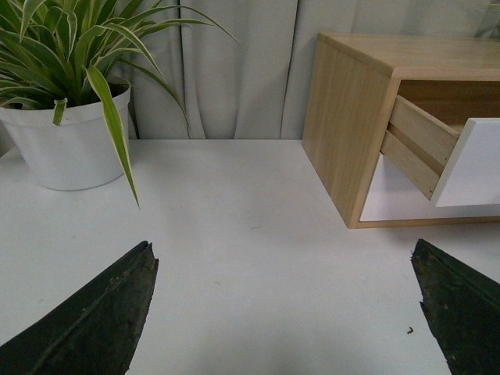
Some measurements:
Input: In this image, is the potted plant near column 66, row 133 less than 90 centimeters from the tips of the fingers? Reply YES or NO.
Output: YES
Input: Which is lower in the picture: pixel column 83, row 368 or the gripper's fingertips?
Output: pixel column 83, row 368
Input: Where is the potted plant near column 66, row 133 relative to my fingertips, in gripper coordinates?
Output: left: 24.7 centimeters, then down: 6.8 centimeters, then forward: 30.8 centimeters
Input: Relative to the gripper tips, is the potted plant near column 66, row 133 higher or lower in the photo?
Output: higher
